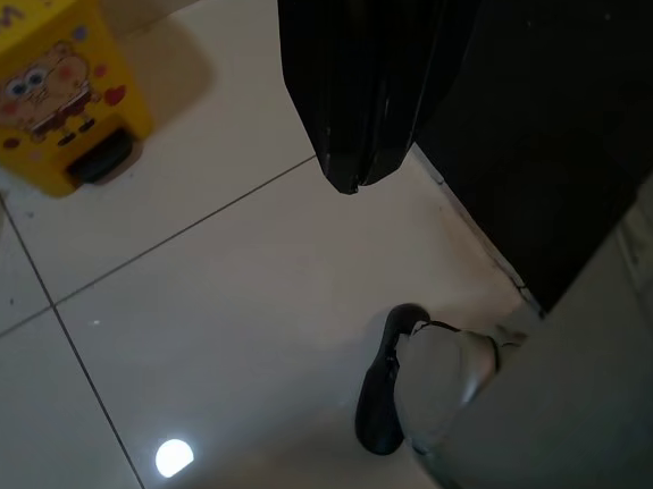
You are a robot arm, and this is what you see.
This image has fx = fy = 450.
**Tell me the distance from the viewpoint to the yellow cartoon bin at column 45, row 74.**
about 439mm

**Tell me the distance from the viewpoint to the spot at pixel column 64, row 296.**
about 582mm

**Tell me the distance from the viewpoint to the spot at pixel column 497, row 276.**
about 636mm

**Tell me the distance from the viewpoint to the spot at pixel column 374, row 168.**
about 89mm

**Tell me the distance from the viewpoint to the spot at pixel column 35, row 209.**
about 607mm

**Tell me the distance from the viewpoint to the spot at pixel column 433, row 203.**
about 660mm

